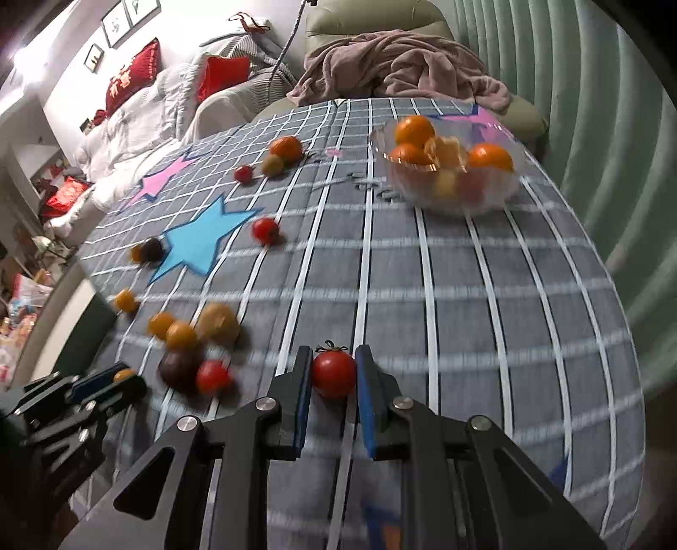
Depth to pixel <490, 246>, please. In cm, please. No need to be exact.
~15 cm.
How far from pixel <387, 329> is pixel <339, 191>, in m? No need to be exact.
~0.14 m.
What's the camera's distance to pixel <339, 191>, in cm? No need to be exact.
~22 cm.
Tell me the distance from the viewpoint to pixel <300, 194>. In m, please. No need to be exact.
~0.23 m.
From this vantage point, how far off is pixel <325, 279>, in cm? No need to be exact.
~16 cm.
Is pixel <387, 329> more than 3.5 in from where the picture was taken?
Yes.
